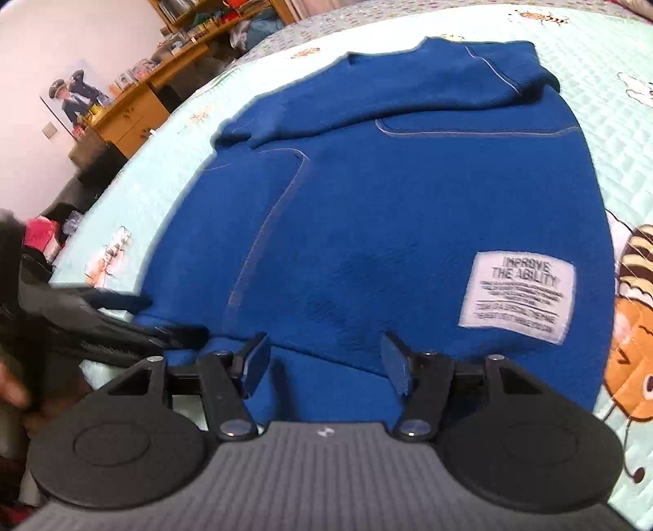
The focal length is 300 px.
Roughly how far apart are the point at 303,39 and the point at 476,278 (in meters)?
1.204

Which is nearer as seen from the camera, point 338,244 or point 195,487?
point 195,487

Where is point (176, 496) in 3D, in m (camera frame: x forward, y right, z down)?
(0.034, -0.024, 0.037)

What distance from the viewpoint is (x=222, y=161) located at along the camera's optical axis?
1.289 ft

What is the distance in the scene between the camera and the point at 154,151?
79.2 centimetres

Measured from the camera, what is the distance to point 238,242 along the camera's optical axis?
10.10 inches

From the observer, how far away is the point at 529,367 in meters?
0.109

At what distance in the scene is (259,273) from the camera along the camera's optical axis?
0.721ft

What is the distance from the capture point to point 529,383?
0.067 metres

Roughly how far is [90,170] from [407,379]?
1853mm

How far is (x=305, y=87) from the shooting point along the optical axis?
17.36 inches

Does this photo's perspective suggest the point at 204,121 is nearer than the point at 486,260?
No

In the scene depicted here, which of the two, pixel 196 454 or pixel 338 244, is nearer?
pixel 196 454

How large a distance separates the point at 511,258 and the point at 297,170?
21.0 centimetres

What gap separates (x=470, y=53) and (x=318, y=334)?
1.213 ft

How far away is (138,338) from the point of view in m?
0.131

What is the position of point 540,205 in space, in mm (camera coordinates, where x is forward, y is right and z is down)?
(147, 128, -37)

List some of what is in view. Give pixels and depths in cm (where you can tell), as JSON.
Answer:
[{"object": "blue sweatshirt", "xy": [388, 204], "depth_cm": 20.4}, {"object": "desk", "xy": [135, 106], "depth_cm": 125.5}, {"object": "pale green quilt", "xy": [636, 163]}, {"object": "white label", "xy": [518, 294], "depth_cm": 12.6}]
